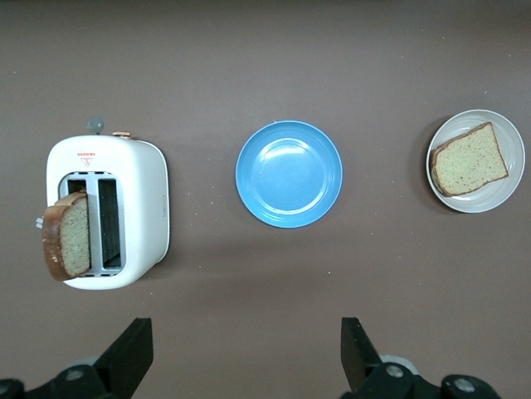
- Is the blue plate seen at (288, 165)'s width bigger than 31 cm?
a: No b: Yes
- a: No
- distance camera the toaster seen at (120, 169)
a: 21.9 cm b: 10.8 cm c: 90.2 cm d: 44.5 cm
- d: 44.5 cm
- How far is it from the toaster seen at (120, 169) over to the slice seen at (65, 219)?
a: 14.9 cm b: 6.2 cm c: 9.6 cm d: 23.1 cm
- c: 9.6 cm
